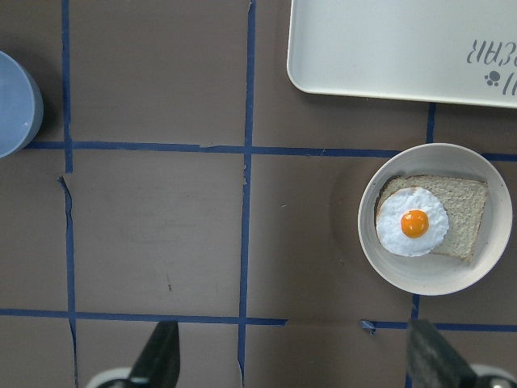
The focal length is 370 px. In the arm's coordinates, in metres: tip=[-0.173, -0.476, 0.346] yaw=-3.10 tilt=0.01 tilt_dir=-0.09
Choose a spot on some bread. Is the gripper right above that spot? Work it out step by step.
Bread: pixel (462, 197)
Spot straight below the gripper: (272, 210)
Gap right in the image ≈ 0.246 m
Gap up in the image ≈ 0.019 m
Image right, in the arm's axes = (cos(yaw), sin(yaw)) = (cos(-3.10), sin(-3.10)) = (-0.999, -0.042)
Image up, in the arm's axes = (-sin(yaw), cos(yaw)) = (0.042, -0.999)
Move = gap right × image right + gap up × image up = 0.246 × (-0.999, -0.042) + 0.019 × (0.042, -0.999) = (-0.245, -0.029) m
Goal = tip + move = (-0.173, -0.476) + (-0.245, -0.029) = (-0.418, -0.505) m
Length of the move = √((-0.245)² + (-0.029)²) = 0.247 m
Lined up (within 0.02 m)? 0.247 ≥ 0.02, so no
